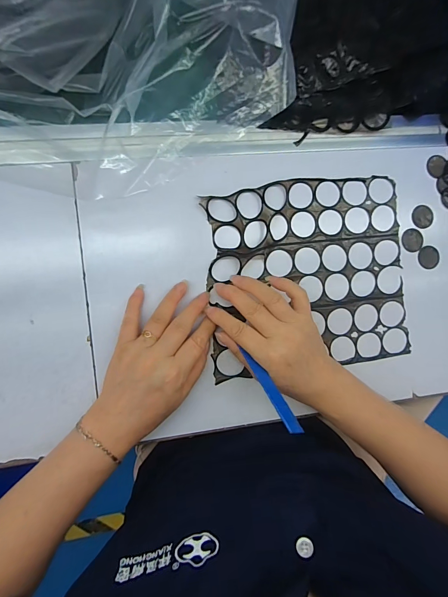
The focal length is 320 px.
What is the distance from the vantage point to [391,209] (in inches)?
14.79

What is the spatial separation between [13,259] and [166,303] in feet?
0.53

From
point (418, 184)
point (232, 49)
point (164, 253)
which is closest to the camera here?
point (232, 49)

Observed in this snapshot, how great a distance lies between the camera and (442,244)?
38.4 cm

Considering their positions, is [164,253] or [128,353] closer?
[128,353]

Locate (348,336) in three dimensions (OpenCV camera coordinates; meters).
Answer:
(0.144, 0.044, 0.368)

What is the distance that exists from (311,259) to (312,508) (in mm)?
240

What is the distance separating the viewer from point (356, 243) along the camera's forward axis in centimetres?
37.0

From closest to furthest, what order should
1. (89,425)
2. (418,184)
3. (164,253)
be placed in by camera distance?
(89,425) → (164,253) → (418,184)

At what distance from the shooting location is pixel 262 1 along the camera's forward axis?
24.5cm

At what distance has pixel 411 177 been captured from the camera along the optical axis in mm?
377

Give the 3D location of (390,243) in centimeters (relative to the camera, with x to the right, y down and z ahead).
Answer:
(19.8, -6.6, 37.7)

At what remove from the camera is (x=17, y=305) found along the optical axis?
1.052 feet

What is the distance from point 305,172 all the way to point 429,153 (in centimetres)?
15.9

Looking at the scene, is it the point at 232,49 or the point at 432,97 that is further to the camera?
the point at 432,97

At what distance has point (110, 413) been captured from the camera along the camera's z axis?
294 mm

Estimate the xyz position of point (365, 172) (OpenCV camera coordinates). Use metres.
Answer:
(0.164, -0.146, 0.371)

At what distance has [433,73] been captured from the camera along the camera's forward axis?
0.36 meters

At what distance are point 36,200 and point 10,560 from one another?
318mm

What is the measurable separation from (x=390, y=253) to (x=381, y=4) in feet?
0.93

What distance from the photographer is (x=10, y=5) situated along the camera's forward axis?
20.6 centimetres

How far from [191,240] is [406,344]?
0.919ft
